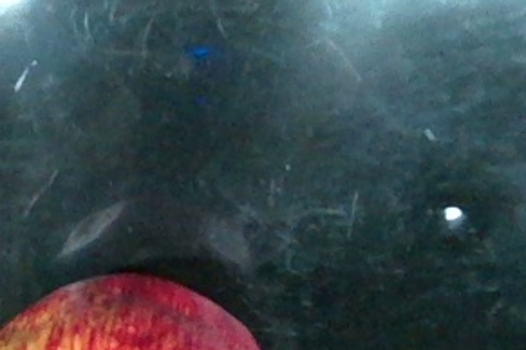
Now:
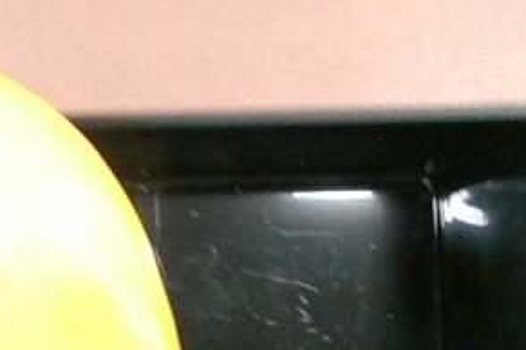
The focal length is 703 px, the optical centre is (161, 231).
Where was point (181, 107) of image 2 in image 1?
out of view
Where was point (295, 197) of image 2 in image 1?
out of view
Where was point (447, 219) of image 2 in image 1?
out of view
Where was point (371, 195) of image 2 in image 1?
out of view
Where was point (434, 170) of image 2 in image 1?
out of view
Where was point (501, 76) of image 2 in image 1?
out of view
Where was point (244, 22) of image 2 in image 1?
out of view
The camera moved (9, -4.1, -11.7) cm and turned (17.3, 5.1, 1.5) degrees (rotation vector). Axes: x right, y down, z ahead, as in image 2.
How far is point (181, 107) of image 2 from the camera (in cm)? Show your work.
Match in image 1: out of view, so can't triangulate
Depth by eye ≈ 28.5 cm
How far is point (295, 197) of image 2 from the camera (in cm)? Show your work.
Match in image 1: out of view, so can't triangulate
Depth by eye ≈ 28.2 cm
